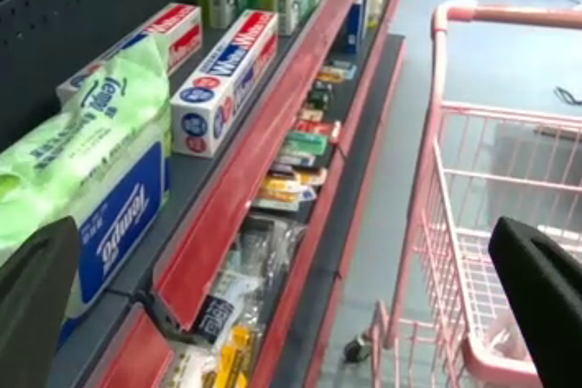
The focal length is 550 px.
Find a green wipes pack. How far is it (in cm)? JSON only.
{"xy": [81, 171], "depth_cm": 26.4}
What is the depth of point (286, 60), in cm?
56.5
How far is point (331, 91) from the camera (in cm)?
136.6
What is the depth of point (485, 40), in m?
2.679
